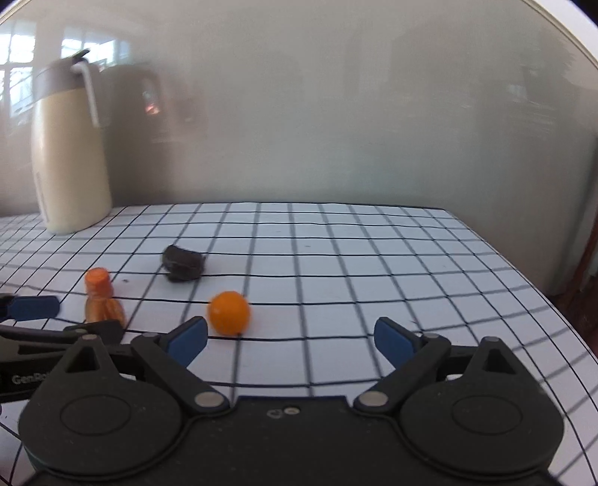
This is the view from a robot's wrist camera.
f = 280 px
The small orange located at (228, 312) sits 18.4 cm from the camera.
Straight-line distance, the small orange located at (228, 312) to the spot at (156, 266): 13.3 cm.
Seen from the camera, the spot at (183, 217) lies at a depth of 38.0 cm.
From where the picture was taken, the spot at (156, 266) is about 26.7 cm away.
